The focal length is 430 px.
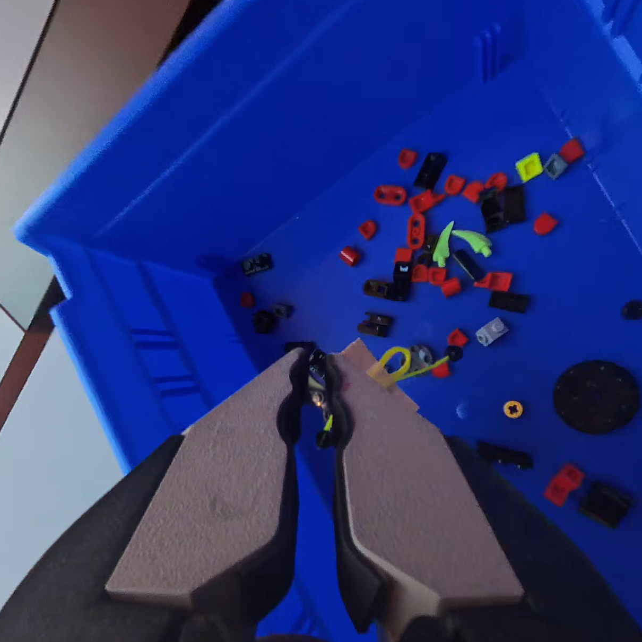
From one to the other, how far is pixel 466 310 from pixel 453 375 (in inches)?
1.23

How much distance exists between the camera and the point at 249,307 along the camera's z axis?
0.807ft

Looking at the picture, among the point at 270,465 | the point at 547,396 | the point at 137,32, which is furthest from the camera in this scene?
the point at 137,32

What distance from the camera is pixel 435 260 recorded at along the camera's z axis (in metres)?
0.21

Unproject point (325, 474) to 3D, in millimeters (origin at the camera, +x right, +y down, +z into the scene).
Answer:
(2, 86, 224)

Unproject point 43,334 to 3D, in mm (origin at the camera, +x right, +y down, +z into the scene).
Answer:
(-195, 13, 303)

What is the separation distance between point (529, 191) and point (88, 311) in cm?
19.4

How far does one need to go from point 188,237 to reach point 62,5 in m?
0.21

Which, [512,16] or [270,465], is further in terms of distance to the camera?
[512,16]

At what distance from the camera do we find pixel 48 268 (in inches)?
11.89

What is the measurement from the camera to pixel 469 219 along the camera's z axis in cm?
21.1

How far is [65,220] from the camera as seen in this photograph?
0.17m

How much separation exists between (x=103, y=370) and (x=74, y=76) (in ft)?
0.77

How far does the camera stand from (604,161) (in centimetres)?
18.6

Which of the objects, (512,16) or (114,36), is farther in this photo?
(114,36)

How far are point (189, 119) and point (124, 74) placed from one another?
0.541 feet

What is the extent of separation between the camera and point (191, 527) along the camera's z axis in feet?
0.23

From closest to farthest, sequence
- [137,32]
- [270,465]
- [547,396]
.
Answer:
[270,465] → [547,396] → [137,32]

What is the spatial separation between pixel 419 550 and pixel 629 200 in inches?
6.98

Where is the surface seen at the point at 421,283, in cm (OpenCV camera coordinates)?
(4.9, -1.6, 21.6)

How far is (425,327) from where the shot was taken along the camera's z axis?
213mm

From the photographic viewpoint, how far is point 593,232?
0.19 meters
